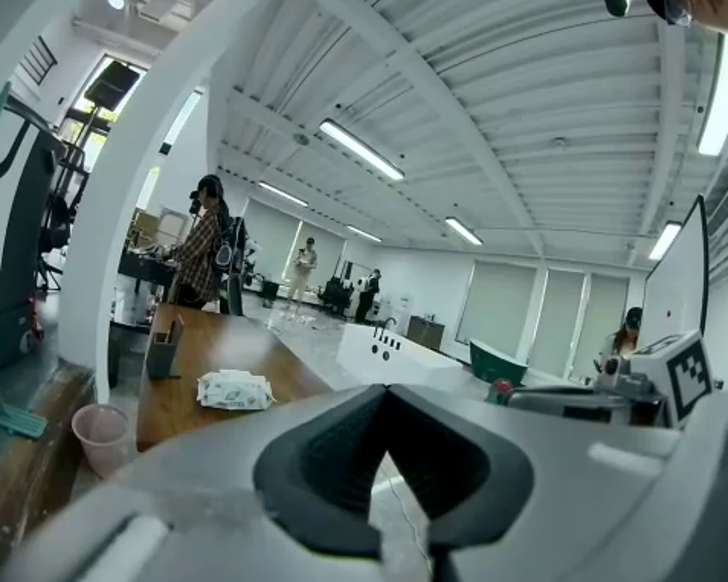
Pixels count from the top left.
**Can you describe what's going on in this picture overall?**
A wide, distorted view looks past a dark gripper into a bright, white-walled indoor space with long ceiling lights. Several people are spread around the room, some standing near equipment. There is also furniture, including a brown table and white and green tubs.

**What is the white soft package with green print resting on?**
It is resting on a brown wooden tabletop.

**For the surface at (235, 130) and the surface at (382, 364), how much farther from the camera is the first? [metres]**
0.49 m

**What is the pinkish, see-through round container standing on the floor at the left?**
A small waste bin

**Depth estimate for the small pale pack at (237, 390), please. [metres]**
0.53 m

